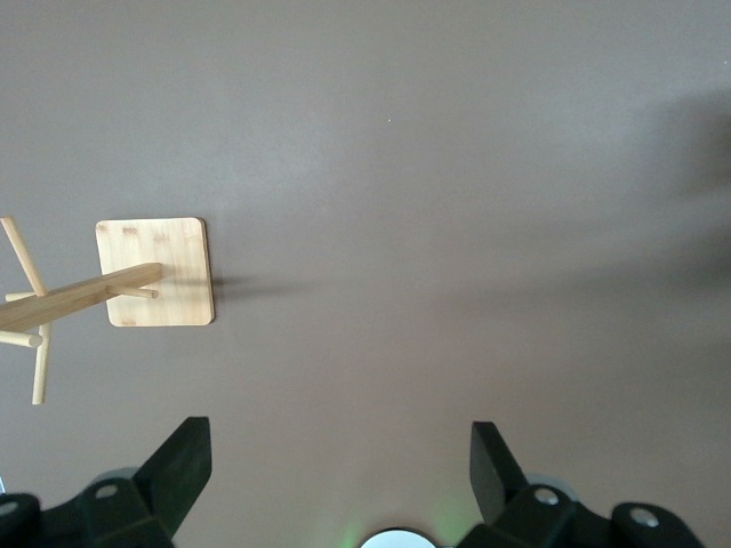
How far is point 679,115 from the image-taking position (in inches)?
22.58

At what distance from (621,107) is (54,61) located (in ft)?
2.53

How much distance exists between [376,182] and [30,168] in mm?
502

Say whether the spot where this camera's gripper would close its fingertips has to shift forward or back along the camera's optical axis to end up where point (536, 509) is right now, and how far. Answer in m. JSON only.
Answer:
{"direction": "back", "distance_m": 0.062}

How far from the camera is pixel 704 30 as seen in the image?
554mm

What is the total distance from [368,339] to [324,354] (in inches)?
2.74

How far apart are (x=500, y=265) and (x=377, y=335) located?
0.20 meters

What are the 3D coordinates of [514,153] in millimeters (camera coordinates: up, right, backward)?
(169, 196, -594)

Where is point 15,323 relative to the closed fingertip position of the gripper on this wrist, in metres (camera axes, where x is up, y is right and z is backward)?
(0.023, -0.297, -0.217)

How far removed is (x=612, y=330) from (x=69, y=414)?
0.85 metres

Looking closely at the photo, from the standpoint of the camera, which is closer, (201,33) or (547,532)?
(547,532)

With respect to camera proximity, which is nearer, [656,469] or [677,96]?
[677,96]

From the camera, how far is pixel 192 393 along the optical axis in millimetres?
689

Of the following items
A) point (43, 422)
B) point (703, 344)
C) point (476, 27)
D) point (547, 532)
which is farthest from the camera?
point (43, 422)

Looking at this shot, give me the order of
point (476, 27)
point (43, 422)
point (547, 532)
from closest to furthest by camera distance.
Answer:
1. point (547, 532)
2. point (476, 27)
3. point (43, 422)

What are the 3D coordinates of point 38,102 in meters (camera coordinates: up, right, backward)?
(0.249, -0.465, -0.618)

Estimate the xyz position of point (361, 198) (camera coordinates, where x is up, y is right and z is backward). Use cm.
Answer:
(11.3, -1.1, -61.7)

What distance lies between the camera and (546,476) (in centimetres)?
68.0

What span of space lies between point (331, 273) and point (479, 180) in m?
0.24

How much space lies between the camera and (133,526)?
9.4cm

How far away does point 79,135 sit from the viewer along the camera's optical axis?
2.044 feet

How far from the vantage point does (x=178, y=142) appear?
61.7 centimetres

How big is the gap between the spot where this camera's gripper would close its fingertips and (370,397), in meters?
0.52

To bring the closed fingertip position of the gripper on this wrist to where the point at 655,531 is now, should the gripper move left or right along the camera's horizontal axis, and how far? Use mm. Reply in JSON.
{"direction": "right", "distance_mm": 71}

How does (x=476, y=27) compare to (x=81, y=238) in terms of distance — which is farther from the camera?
(x=81, y=238)

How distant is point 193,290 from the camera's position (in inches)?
25.48

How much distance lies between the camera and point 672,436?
25.82 inches
